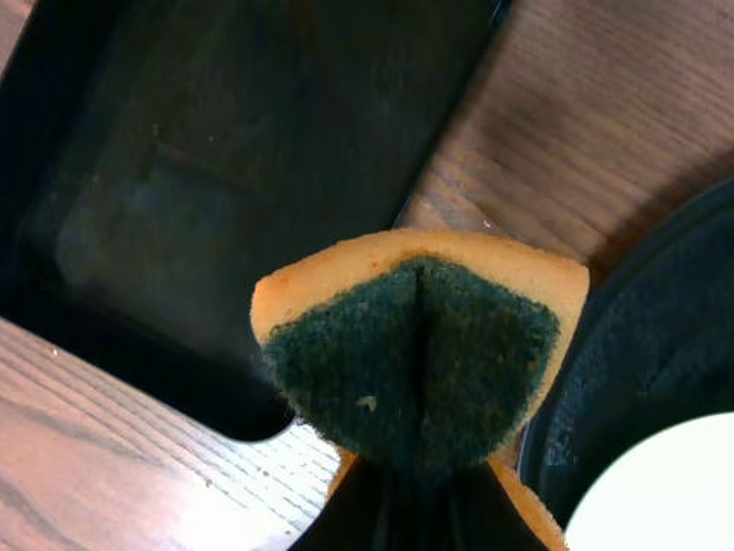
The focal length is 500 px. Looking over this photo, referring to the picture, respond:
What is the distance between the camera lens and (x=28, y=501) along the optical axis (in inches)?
11.43

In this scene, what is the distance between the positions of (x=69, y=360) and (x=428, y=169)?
0.22 m

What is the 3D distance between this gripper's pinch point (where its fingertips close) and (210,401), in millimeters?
186

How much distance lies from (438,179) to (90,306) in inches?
7.72

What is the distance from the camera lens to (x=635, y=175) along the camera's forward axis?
242 mm

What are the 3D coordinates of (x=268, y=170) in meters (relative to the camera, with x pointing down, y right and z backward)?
(-0.054, -0.050, -0.265)

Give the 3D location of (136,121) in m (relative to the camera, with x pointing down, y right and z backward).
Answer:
(-0.081, -0.120, -0.273)

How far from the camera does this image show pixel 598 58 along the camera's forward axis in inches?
9.54

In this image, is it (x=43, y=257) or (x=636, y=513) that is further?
(x=43, y=257)

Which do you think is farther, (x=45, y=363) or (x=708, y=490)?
(x=45, y=363)

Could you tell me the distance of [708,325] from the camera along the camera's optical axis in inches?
9.28

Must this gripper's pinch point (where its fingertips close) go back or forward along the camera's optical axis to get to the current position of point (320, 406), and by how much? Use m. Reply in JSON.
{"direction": "back", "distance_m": 0.023}

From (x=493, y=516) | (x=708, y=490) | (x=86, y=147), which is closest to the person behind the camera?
(x=493, y=516)

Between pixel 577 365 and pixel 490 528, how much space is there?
8.08 inches

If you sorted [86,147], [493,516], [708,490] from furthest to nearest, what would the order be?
[86,147] > [708,490] > [493,516]

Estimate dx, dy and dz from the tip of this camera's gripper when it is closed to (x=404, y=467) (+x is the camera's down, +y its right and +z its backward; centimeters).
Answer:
(-0.6, -0.3, 2.3)

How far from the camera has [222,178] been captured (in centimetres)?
26.8

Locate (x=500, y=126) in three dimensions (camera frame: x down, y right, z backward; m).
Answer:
(-0.077, 0.069, -0.250)

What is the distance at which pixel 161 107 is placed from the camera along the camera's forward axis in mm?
271

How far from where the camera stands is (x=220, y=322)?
0.27m

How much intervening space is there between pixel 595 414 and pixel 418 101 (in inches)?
7.25

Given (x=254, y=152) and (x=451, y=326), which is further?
(x=254, y=152)

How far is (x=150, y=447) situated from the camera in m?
0.28

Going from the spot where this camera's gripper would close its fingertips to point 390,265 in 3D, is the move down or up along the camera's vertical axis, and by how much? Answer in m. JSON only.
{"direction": "up", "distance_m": 0.035}

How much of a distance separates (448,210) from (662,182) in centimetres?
11.1

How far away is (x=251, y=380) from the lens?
0.884 ft

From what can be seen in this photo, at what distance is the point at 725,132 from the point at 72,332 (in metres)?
0.34
